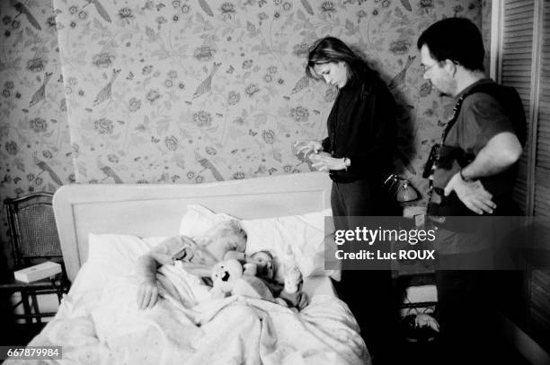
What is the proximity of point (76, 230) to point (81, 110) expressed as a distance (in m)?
0.66

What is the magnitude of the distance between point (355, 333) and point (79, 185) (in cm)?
167

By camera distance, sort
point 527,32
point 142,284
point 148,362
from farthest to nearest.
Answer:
point 527,32, point 142,284, point 148,362

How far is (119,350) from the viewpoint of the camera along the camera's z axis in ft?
4.85

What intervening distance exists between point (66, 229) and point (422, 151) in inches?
80.8

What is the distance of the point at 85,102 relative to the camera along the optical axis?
2352 mm

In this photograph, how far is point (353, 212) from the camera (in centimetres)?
213

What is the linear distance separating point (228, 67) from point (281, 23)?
0.37 m

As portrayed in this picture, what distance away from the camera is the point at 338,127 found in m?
2.13

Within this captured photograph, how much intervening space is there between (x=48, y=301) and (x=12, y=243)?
42cm

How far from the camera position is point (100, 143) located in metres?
2.39

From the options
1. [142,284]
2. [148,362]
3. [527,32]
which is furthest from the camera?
[527,32]

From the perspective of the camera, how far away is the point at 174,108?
2.38m

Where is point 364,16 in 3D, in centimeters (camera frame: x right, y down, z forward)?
(48, -90, 234)

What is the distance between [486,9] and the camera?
2.38 metres

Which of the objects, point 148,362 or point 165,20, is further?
point 165,20

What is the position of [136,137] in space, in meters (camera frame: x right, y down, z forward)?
(-0.77, -0.25, 2.40)

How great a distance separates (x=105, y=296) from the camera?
176 centimetres

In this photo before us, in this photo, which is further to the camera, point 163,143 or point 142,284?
point 163,143

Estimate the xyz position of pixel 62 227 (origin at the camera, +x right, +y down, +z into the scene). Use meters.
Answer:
(-1.17, 0.25, 2.39)

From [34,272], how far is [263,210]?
1.29m

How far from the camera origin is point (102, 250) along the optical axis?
7.49 feet
